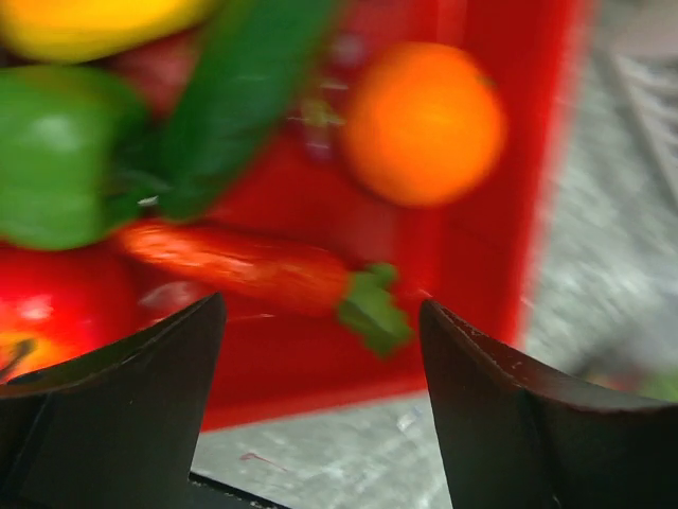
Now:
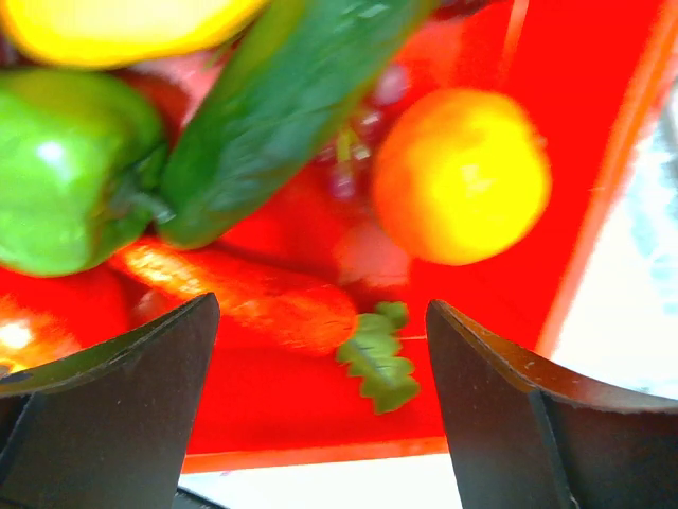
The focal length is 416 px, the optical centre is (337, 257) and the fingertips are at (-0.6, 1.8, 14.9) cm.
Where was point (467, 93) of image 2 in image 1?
[415, 46]
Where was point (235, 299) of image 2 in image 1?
[236, 270]
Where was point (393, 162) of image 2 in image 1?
[361, 121]
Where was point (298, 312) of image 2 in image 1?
[295, 277]
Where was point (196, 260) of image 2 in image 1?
[195, 236]
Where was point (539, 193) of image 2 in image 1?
[495, 125]
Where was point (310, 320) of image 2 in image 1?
[307, 283]
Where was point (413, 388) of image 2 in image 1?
[409, 336]
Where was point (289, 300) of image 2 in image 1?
[285, 267]
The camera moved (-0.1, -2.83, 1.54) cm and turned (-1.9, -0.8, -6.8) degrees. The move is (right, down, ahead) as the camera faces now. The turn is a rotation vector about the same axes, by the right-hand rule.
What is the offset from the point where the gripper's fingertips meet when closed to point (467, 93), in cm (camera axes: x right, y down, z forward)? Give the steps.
Match in image 1: (415, 46)
Lens distortion: small
Without the rotation = (415, 46) rotated by (1.9, 0.8, 6.8) degrees = (448, 39)
Parallax in y = 39 - 93 = -54 px
Pixels from centre = 39 - 257 = -218 px
Depth = (focal length * move down - pixels from centre * move ahead) / parallax = (416 * (-2.83) - (-218) * 1.54) / (-54) = (-1177.28 - (-335.72)) / (-54) = -841.56 / (-54) = 15.6 cm
Right of the camera = (x - centre x) * depth / focal length = (467 - 337) * 15.6 / 416 = 4.9 cm
Down from the camera = (y - centre y) * depth / focal length = (93 - 257) * 15.6 / 416 = -6.2 cm
Offset = (right, down, depth) - fingertips = (4.9, -6.2, 15.6) - (-0.6, 1.8, 14.9) = (5.5, -8.0, 0.7) cm
Would the fingertips close on that exact spot? no
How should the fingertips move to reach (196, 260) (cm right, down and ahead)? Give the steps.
Match in image 1: (195, 236)
Lens distortion: small
Without the rotation = (195, 236) rotated by (1.9, 0.8, 6.8) degrees = (205, 206)
Parallax in y = 206 - 260 = -54 px
Pixels from centre = 206 - 257 = -51 px
Depth = (focal length * move down - pixels from centre * move ahead) / parallax = (416 * (-2.83) - (-51) * 1.54) / (-54) = (-1177.28 - (-78.54)) / (-54) = -1098.74 / (-54) = 20.3 cm
Right of the camera = (x - centre x) * depth / focal length = (196 - 337) * 20.3 / 416 = -6.9 cm
Down from the camera = (y - centre y) * depth / focal length = (260 - 257) * 20.3 / 416 = 0.1 cm
Offset = (right, down, depth) - fingertips = (-6.9, 0.1, 20.3) - (-0.6, 1.8, 14.9) = (-6.3, -1.7, 5.4) cm
Would the fingertips close on that exact spot? no
